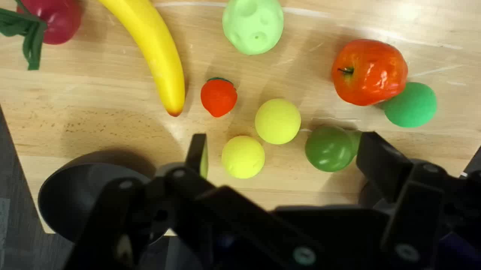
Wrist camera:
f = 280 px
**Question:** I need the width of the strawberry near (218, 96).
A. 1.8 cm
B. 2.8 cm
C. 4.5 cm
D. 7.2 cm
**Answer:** C

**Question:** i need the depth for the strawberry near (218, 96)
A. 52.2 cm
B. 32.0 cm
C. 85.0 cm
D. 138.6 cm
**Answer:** B

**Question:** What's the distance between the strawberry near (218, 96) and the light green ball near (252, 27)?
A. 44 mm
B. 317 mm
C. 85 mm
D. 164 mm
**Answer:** C

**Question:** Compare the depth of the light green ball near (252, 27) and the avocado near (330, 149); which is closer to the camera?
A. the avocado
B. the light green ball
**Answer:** B

